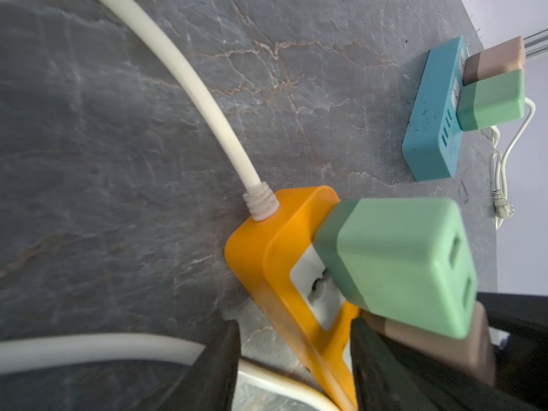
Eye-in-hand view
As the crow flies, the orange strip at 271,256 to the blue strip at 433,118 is 206 millimetres.
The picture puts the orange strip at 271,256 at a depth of 83 millimetres.
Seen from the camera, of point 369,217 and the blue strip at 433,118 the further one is the blue strip at 433,118.
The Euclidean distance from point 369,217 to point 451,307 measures 34 millimetres.
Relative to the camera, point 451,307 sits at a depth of 64 millimetres.
